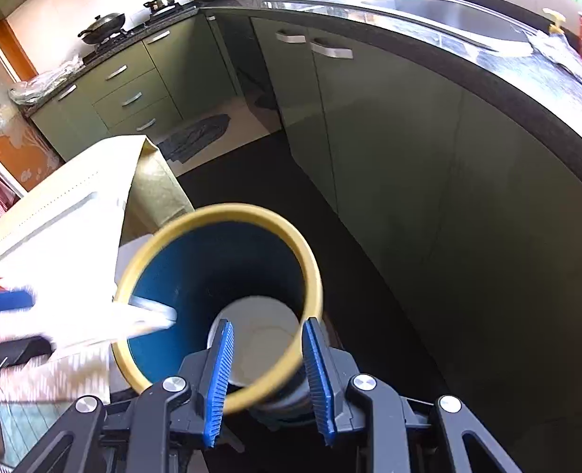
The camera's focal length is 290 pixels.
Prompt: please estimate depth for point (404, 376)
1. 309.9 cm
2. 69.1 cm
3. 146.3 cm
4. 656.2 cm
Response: 2

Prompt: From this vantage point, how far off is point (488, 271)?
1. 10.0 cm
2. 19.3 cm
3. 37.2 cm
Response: 3

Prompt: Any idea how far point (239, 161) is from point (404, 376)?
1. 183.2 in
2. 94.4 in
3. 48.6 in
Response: 3

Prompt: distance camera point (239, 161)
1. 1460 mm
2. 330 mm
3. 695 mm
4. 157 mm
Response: 1

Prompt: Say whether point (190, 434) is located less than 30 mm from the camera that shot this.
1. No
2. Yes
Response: 1

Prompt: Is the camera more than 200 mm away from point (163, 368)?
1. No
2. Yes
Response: 2

